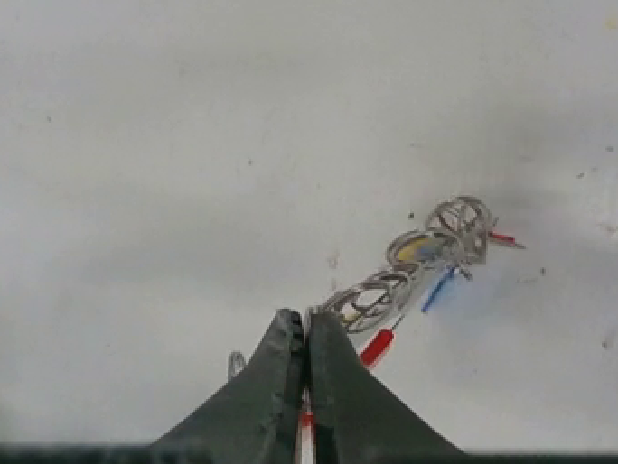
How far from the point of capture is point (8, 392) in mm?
557

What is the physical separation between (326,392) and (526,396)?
0.263m

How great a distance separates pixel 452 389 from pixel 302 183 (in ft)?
0.463

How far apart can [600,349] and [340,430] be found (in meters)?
0.267

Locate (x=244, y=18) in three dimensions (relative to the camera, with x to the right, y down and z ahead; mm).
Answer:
(-39, -129, 428)

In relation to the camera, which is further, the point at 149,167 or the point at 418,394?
the point at 149,167

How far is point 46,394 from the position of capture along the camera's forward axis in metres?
0.532

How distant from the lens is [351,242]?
38.6cm

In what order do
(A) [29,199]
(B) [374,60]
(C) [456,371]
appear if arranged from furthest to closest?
(A) [29,199] > (B) [374,60] > (C) [456,371]

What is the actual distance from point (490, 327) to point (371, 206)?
9.0 centimetres

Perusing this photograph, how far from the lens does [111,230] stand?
1.613 feet

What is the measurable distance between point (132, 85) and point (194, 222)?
110mm

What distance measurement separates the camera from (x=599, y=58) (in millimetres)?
317

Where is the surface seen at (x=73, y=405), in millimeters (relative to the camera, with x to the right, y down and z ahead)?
(-173, 127, 514)

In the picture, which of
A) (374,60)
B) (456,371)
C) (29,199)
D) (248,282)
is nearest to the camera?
(456,371)

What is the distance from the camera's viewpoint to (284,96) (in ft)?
1.350

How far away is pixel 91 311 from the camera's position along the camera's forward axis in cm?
50.3

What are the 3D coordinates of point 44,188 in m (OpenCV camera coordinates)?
(-0.200, -0.033, 0.532)

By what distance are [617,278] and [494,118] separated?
9.5cm

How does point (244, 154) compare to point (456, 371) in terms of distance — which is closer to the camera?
point (456, 371)

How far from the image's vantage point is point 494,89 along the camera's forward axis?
0.344 metres

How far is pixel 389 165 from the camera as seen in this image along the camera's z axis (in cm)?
37.4

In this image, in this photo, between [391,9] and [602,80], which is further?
[391,9]
